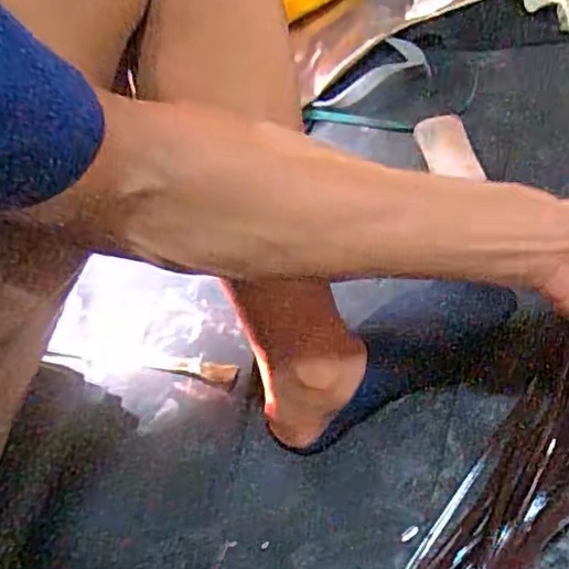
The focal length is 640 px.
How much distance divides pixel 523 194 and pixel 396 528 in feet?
1.066

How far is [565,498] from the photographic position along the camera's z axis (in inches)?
19.85

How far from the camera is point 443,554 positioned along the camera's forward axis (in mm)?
519

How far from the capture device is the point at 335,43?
76.7cm

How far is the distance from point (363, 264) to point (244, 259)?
63 mm

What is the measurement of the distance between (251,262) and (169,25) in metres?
0.197

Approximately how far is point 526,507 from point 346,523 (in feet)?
0.522

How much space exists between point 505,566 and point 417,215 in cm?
33.3

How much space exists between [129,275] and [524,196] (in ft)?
1.359

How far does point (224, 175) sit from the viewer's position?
33.0 cm

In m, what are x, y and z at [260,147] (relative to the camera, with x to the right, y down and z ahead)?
(-0.009, -0.067, 0.339)

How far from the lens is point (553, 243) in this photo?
1.160 feet

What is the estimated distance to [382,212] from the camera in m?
0.349

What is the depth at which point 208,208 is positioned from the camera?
33.0cm

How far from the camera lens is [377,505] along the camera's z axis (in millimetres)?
553

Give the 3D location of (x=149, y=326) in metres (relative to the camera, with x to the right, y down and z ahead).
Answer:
(-0.122, 0.044, 0.649)

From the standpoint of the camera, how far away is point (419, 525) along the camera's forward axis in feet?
1.759

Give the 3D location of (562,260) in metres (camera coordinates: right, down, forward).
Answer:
(0.162, -0.014, 0.355)
